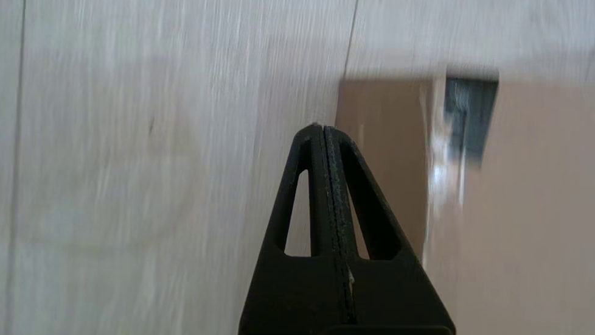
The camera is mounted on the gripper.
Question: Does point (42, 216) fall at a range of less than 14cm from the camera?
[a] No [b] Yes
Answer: a

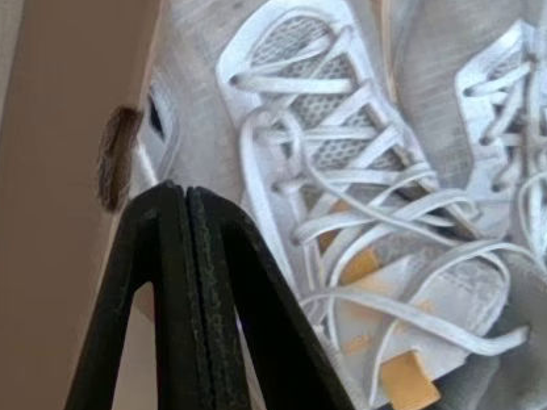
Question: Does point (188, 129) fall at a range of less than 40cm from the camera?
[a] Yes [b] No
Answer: a

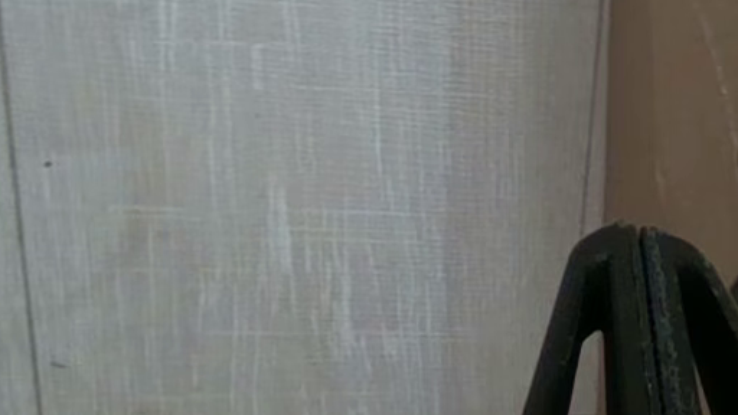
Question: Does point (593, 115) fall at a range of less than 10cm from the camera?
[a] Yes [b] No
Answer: b

